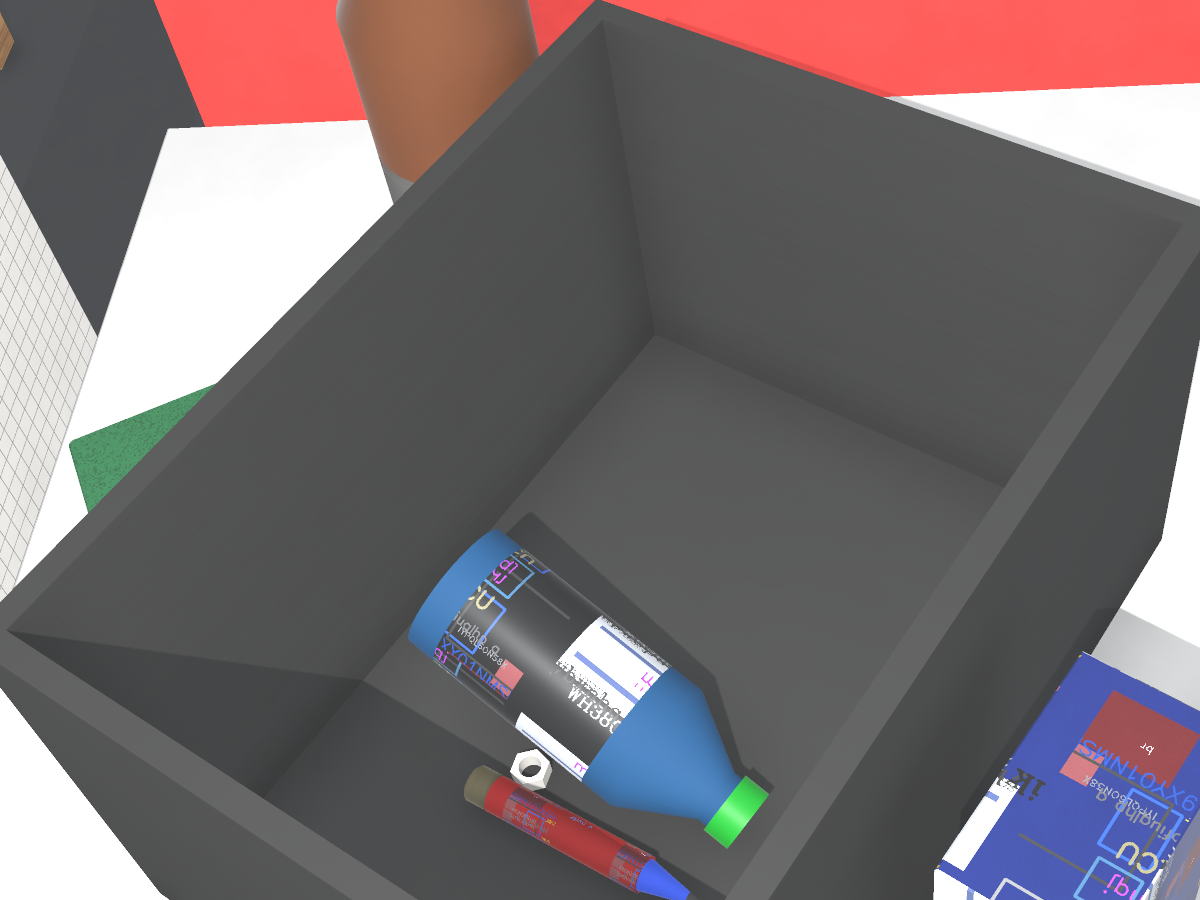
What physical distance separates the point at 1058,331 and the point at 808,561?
0.573ft

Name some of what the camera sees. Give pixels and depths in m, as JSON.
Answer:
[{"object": "marker", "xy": [571, 835], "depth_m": 0.794}, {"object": "bottle", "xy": [582, 688], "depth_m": 0.774}]

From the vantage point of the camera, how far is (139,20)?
2.786m

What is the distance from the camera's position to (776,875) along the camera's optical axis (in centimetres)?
55.6

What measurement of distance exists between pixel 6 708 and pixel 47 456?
1.311ft

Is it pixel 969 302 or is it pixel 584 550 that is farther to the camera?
pixel 584 550

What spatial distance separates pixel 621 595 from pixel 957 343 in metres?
0.203

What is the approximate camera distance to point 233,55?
1.198m

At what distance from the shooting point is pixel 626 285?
940mm

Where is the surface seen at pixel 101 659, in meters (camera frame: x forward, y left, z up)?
(0.706, 0.195, -0.082)

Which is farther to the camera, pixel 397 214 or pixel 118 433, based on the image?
pixel 118 433

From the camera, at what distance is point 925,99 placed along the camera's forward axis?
42.49 inches

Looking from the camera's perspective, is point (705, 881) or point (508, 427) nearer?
point (705, 881)

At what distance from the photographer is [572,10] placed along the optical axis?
1.144 m

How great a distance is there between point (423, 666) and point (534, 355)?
0.162 meters

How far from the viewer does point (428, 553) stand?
881 millimetres

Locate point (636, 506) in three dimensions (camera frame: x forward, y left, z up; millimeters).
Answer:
(920, -19, -29)

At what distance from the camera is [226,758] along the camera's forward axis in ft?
2.645
